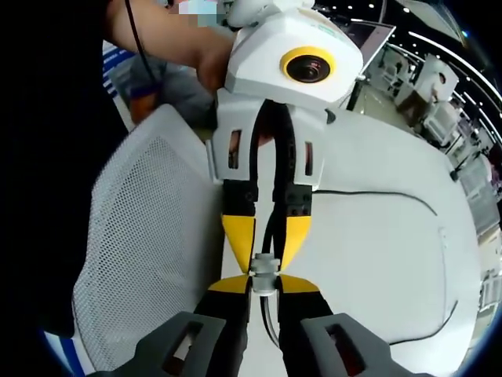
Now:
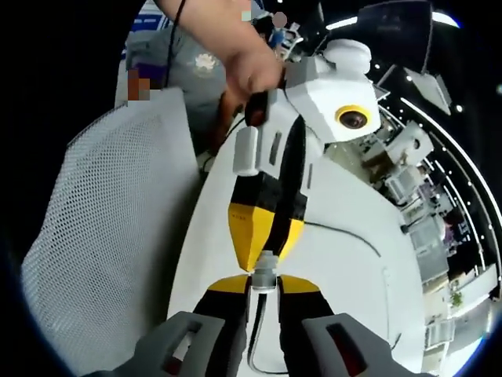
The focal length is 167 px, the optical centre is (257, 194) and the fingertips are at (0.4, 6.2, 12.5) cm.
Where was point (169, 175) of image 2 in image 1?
[193, 184]
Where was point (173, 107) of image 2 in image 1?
[170, 123]
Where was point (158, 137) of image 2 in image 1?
[169, 154]
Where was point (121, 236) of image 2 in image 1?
[165, 245]
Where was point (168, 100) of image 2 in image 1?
[162, 119]
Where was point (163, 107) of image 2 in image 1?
[160, 126]
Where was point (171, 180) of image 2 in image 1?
[197, 187]
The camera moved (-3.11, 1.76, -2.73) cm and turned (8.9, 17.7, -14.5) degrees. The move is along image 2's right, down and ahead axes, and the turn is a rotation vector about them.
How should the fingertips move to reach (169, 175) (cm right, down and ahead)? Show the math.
Same point in image 1: (193, 184)
Lens distortion: too large to triangulate
Depth ≈ 24.4 cm
Right of the camera ≈ -14.4 cm
Down from the camera ≈ -3.2 cm
From the fingertips = (right, down, depth) − fingertips = (-14.4, -3.2, 24.4) − (0.4, 6.2, 12.5) = (-14.8, -9.4, 11.9) cm
Would closing now pinch that exact spot? no
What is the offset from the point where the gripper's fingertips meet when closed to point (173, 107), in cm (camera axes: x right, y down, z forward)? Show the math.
Same point in image 1: (170, 123)
Lens distortion: too large to triangulate
Depth ≈ 20.9 cm
Right of the camera ≈ -13.0 cm
Down from the camera ≈ -13.5 cm
From the fingertips = (right, down, depth) − fingertips = (-13.0, -13.5, 20.9) − (0.4, 6.2, 12.5) = (-13.4, -19.7, 8.4) cm
Would closing now pinch that exact spot? no
